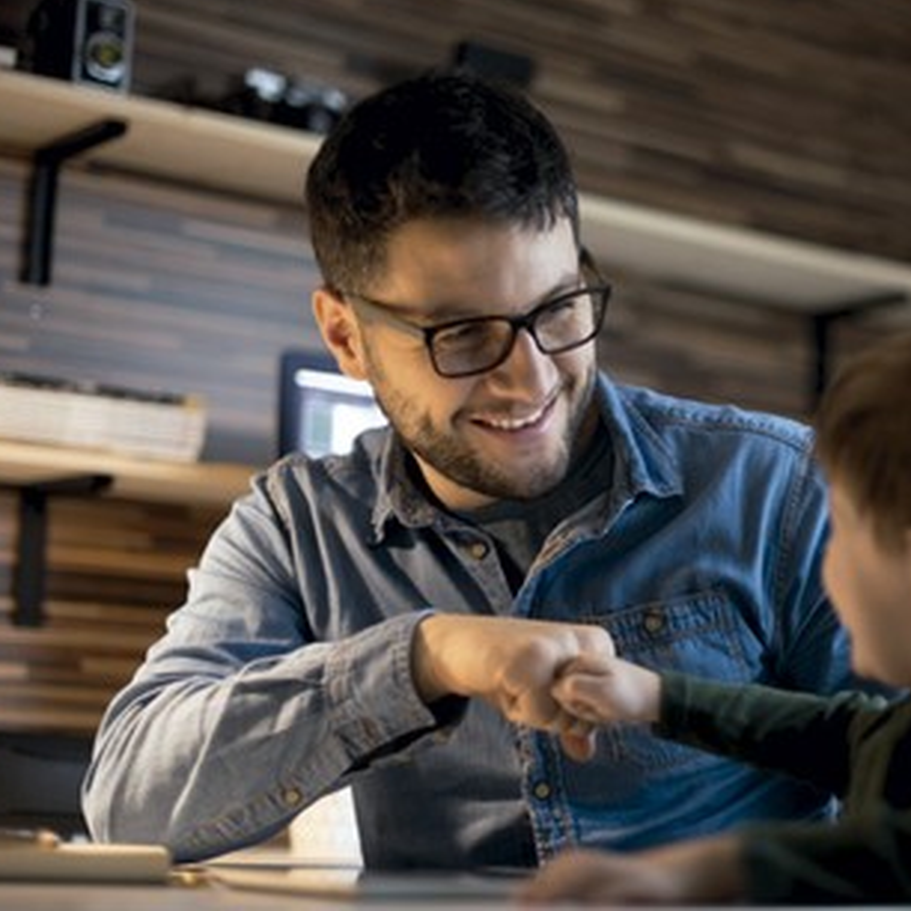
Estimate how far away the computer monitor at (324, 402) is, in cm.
299.6
